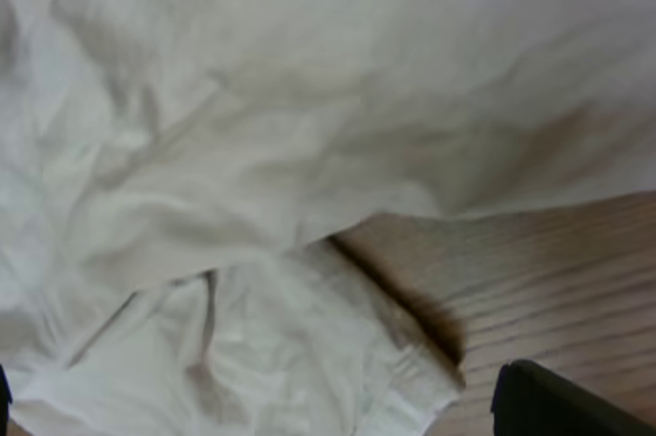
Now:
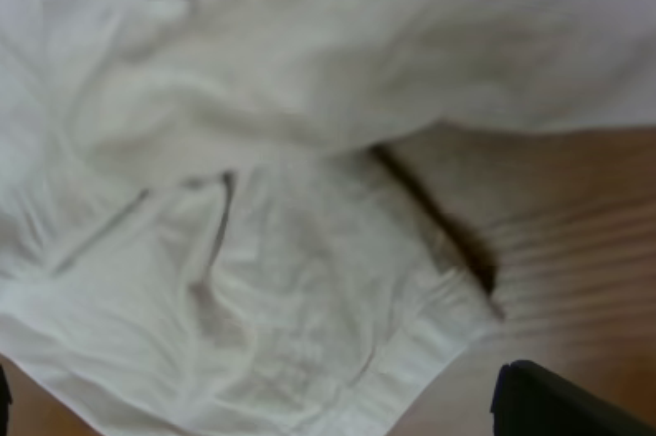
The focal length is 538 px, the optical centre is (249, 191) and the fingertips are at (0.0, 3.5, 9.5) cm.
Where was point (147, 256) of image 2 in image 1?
[152, 342]
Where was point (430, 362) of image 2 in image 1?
[407, 431]
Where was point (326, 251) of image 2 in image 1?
[301, 332]
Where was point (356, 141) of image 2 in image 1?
[302, 239]
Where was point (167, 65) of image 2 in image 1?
[138, 187]
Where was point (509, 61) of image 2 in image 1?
[425, 159]
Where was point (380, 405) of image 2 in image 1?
out of view
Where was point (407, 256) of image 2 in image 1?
[368, 334]
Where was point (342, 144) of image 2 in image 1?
[291, 242]
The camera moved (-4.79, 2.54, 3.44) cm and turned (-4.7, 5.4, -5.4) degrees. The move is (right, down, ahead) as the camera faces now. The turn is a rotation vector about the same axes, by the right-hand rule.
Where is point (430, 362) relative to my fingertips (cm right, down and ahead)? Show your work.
In image 1: (407, 431)
Lens distortion: small
Without the rotation = (407, 431) rotated by (4.7, -5.4, 5.4) degrees = (329, 386)
Parallax in x = 329 - 430 = -101 px
Pixels from centre = 329 - 249 = 80 px
Depth = (focal length · move right - pixels from centre · move ahead) / parallax = (538 · (-4.79) - 80 · 3.44) / (-101) = (-2577.02 - 275.2) / (-101) = -2852.22 / (-101) = 28.2 cm
Right of the camera = (x - centre x) · depth / focal length = (430 - 249) · 28.2 / 538 = 9.5 cm
Down from the camera = (y - centre y) · depth / focal length = (362 - 191) · 28.2 / 538 = 9.0 cm
From the fingertips = (right, down, depth) - fingertips = (9.5, 9.0, 28.2) - (0.0, 3.5, 9.5) = (9.5, 5.5, 18.7) cm
Between the fingers? no
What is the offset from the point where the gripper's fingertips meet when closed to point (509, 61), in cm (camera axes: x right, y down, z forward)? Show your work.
In image 1: (425, 159)
Lens distortion: small
Without the rotation = (425, 159) rotated by (4.7, -5.4, 5.4) degrees = (376, 130)
Parallax in x = 376 - 509 = -133 px
Pixels from centre = 376 - 249 = 127 px
Depth = (focal length · move right - pixels from centre · move ahead) / parallax = (538 · (-4.79) - 127 · 3.44) / (-133) = (-2577.02 - 436.88) / (-133) = -3013.9 / (-133) = 22.7 cm
Right of the camera = (x - centre x) · depth / focal length = (509 - 249) · 22.7 / 538 = 11.0 cm
Down from the camera = (y - centre y) · depth / focal length = (61 - 191) · 22.7 / 538 = -5.5 cm
From the fingertips = (right, down, depth) - fingertips = (11.0, -5.5, 22.7) - (0.0, 3.5, 9.5) = (11.0, -9.0, 13.2) cm
Between the fingers? no
